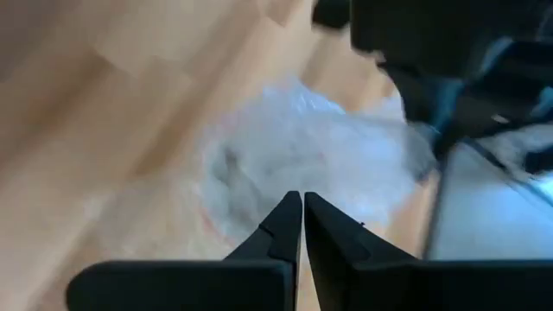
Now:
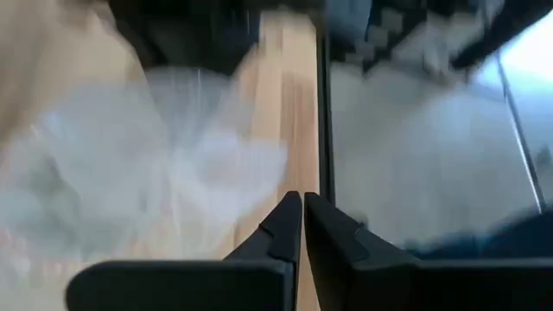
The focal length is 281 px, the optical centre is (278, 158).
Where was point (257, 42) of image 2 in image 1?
moved
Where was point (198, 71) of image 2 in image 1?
moved
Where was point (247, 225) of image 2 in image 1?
hidden
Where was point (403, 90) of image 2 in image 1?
[465, 165]
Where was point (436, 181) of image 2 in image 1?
hidden
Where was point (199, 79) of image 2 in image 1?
moved
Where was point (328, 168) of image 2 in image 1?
[436, 223]
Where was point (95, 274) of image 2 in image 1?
on the gripper
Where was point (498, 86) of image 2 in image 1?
out of view
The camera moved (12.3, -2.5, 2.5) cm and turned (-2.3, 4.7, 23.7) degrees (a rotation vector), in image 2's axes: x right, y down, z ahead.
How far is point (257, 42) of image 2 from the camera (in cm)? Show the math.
In image 1: it moved, so can't triangulate
Depth by eye ≈ 15.7 cm
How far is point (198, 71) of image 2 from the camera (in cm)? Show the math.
In image 1: it moved, so can't triangulate
Depth by eye ≈ 15.3 cm
